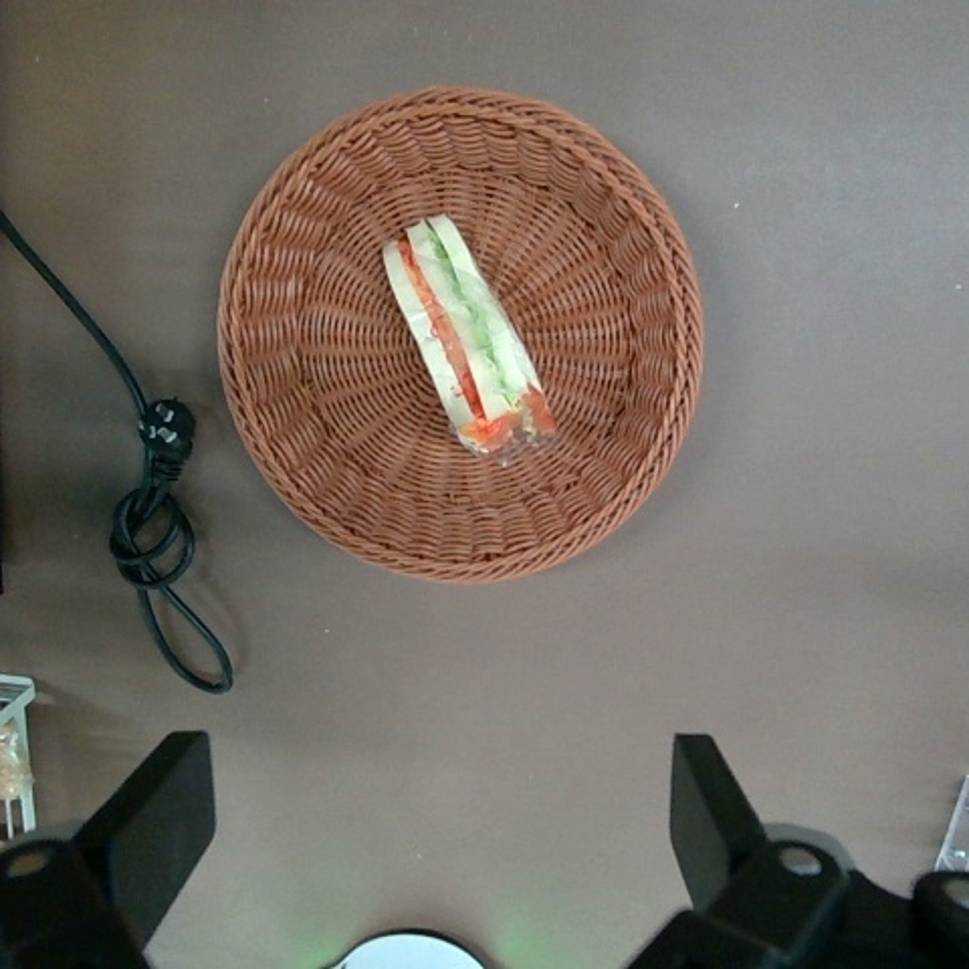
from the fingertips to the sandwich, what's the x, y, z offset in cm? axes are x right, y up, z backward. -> (-0.9, 13.8, -26.2)
